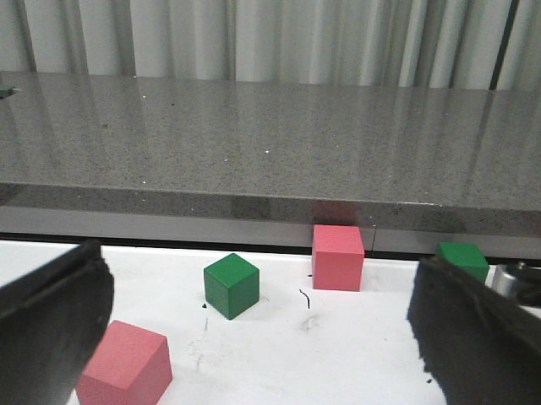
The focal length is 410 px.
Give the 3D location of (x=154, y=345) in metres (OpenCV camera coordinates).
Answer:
(-0.105, 0.145, 0.375)

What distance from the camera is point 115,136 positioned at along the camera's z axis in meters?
0.736

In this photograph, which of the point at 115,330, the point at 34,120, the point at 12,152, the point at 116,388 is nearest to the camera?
the point at 116,388

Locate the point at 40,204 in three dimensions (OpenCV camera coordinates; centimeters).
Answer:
(-32.5, 2.9, 58.9)

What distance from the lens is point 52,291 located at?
0.072 m

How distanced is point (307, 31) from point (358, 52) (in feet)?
0.477

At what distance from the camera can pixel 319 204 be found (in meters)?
0.552

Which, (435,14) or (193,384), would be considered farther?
(435,14)

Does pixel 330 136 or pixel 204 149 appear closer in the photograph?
pixel 204 149

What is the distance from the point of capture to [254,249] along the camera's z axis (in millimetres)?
603

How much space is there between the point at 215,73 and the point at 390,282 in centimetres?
79.7

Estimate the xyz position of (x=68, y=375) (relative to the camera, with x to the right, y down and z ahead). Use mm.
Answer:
(-39, 37, 81)

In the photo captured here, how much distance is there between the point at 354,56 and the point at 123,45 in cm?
63.3

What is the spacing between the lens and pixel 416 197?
55.5 cm

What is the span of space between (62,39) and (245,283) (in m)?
1.012

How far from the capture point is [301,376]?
416mm

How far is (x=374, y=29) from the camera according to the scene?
1.036 m

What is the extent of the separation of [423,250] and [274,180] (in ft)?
0.755

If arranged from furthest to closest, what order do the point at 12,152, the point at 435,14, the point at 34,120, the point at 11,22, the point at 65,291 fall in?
the point at 11,22, the point at 435,14, the point at 34,120, the point at 12,152, the point at 65,291

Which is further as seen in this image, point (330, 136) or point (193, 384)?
point (330, 136)

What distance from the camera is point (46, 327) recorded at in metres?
0.072

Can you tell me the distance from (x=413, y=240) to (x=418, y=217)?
0.140ft

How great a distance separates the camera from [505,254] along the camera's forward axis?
576 millimetres
